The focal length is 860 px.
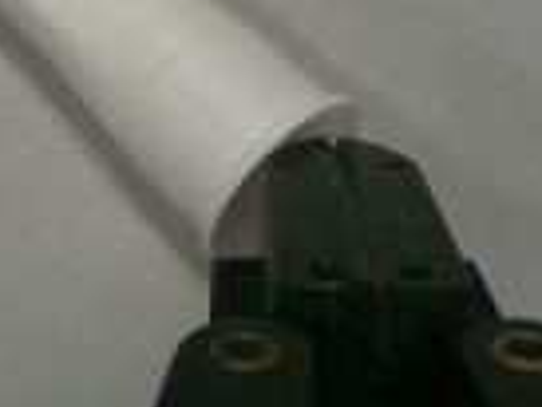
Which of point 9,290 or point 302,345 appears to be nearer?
point 302,345

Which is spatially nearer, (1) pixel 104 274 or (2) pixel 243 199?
(2) pixel 243 199

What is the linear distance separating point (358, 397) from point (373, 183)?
2.3cm

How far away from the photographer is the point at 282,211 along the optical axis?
85 millimetres

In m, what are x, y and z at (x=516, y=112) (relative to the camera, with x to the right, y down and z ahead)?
(0.037, -0.014, 0.129)

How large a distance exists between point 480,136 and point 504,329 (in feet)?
0.19

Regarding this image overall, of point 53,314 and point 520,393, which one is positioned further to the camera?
point 53,314

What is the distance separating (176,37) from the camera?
97mm

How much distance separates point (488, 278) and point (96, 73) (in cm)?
5.9

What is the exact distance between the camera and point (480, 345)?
7.1 cm

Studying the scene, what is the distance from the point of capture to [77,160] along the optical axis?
0.13m

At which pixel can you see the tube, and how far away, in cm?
(92, 17), 10.3 cm

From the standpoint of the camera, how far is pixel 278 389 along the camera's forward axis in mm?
66

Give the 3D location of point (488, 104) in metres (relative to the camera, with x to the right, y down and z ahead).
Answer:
(0.033, -0.015, 0.130)

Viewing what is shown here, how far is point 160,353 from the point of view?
11.7 cm

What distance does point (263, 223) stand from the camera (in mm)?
87

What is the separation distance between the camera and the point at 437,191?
4.91 inches

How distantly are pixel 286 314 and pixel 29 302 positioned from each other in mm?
57
